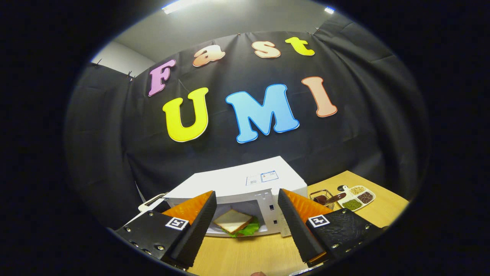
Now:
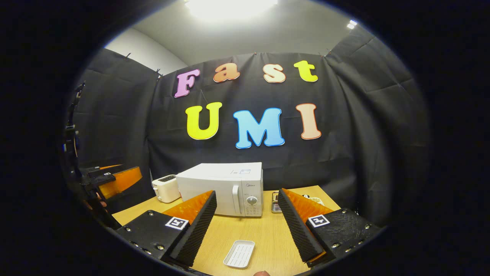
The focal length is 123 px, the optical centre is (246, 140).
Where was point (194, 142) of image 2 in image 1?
[180, 146]
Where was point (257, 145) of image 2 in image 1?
[265, 134]
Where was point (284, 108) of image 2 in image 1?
[289, 83]
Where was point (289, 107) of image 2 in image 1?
[294, 82]
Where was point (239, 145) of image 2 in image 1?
[242, 138]
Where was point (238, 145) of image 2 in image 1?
[240, 139]
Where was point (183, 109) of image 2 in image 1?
[159, 107]
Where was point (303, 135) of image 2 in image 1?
[318, 113]
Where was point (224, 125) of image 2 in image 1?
[216, 116]
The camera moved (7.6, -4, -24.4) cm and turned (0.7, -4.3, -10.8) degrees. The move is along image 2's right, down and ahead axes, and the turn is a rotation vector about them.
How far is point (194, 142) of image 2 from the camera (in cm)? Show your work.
Match in image 1: (180, 146)
Lens distortion: too large to triangulate
Estimated depth ≈ 90.3 cm
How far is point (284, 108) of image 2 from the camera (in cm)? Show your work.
Match in image 1: (289, 83)
Lens distortion: too large to triangulate
Estimated depth ≈ 82.8 cm
